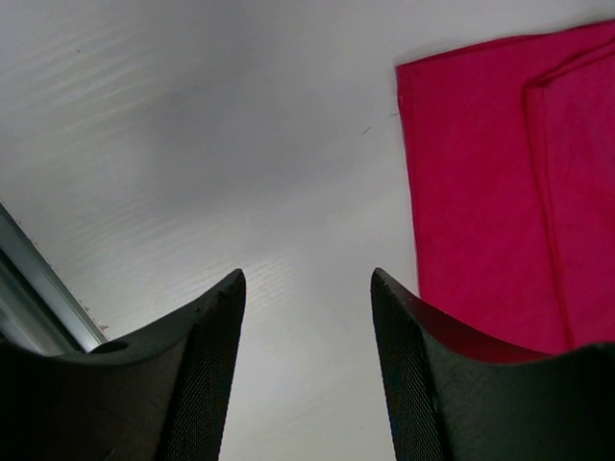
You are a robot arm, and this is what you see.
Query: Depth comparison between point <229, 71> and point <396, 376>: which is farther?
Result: point <229, 71>
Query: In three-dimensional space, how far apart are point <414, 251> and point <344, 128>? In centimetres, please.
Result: 9.1 centimeters
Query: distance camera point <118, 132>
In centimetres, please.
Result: 17.6 centimeters
